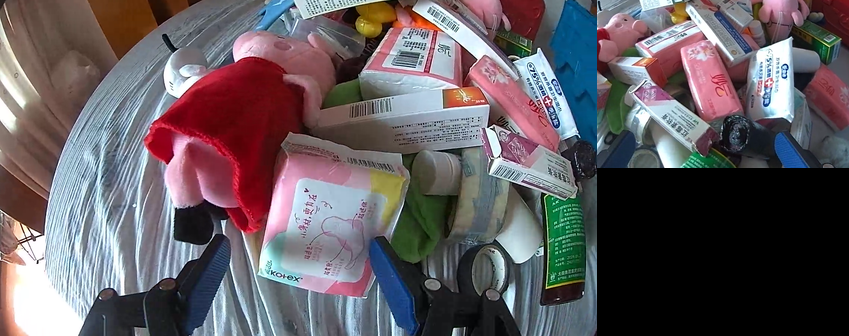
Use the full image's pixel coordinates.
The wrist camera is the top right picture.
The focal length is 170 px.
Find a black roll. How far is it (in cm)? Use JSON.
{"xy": [741, 136], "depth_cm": 13.6}
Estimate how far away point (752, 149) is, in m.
0.14
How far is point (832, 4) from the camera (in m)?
0.36
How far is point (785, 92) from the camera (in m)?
0.18
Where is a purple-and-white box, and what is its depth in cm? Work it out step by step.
Location: (670, 114)
Edge pixels: (663, 128), (682, 104)
Size in the image = √((682 − 663)² + (128 − 104)²) = 31 px
Real size ≈ 3.1 cm
Distance = focal length × real size / size in the image = 170 × 3.1 / 31 = 17.0 cm
